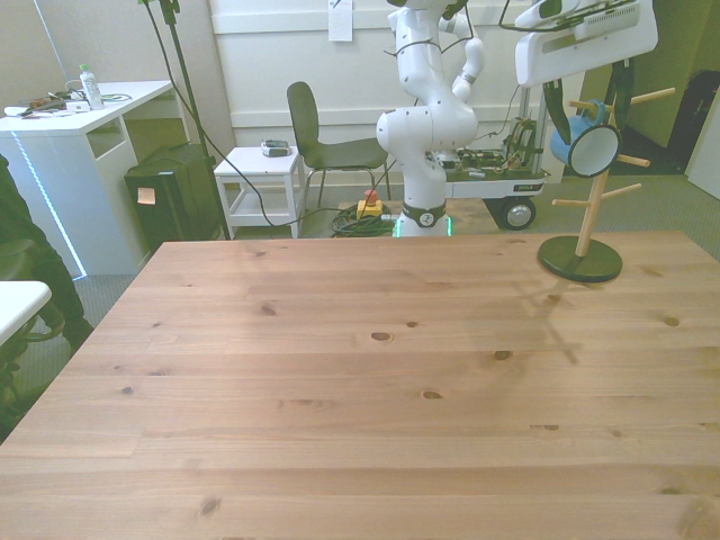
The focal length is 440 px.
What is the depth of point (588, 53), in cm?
64.0
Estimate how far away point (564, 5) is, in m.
0.605
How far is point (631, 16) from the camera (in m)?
0.630
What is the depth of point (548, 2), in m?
0.606
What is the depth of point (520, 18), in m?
0.643
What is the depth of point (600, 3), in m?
0.606
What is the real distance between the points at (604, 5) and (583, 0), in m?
0.045
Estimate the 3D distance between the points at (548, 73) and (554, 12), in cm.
7.7
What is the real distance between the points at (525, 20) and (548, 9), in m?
0.031
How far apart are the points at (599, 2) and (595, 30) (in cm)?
4.3
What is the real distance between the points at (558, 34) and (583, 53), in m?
0.046
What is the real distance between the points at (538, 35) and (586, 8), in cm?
6.8
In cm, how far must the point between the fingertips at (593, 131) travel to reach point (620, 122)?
4.0
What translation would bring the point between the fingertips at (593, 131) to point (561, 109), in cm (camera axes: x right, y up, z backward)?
-5.9, 2.5, 2.2
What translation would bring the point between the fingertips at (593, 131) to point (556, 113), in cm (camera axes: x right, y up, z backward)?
-6.4, 2.3, 1.4
